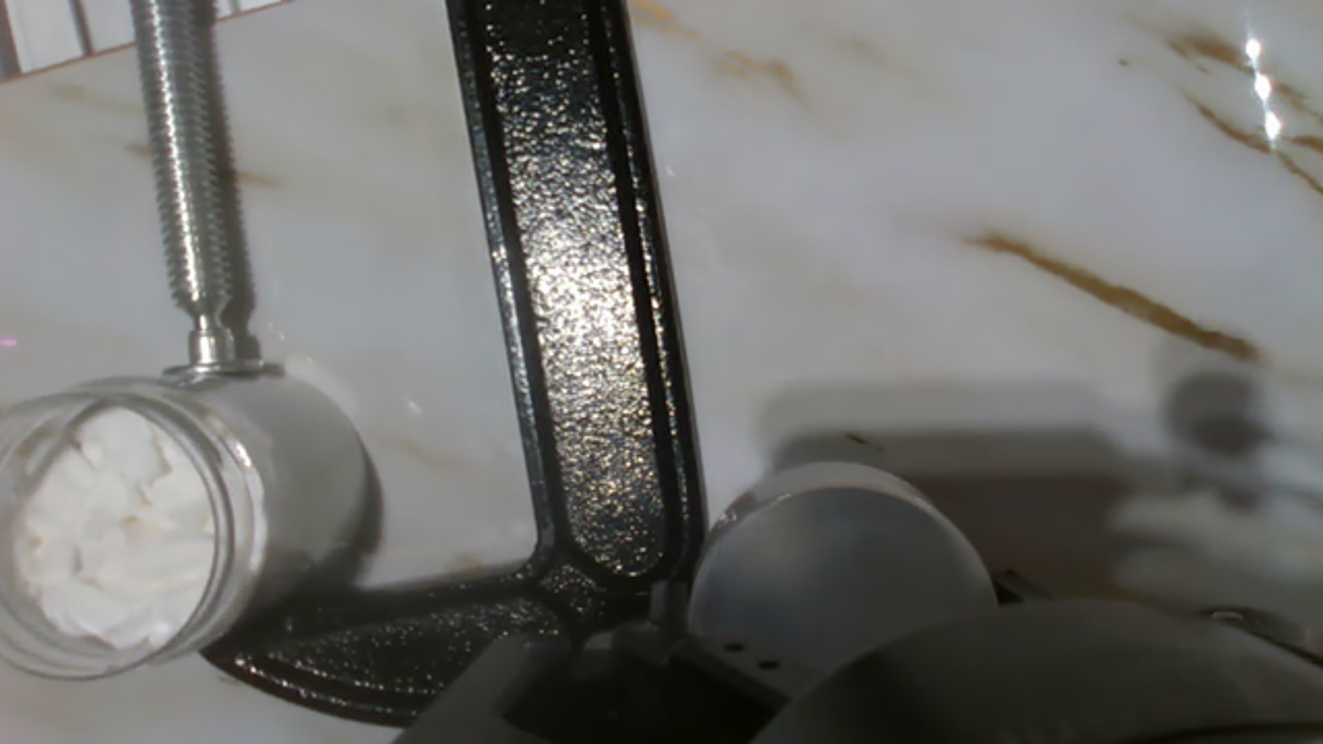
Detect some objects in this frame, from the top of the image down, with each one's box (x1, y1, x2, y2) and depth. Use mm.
1. metal spring rod: [130, 0, 236, 368], 256 mm
2. black metal stand base: [207, 0, 705, 725], 254 mm
3. glass jar: [0, 372, 370, 680], 223 mm

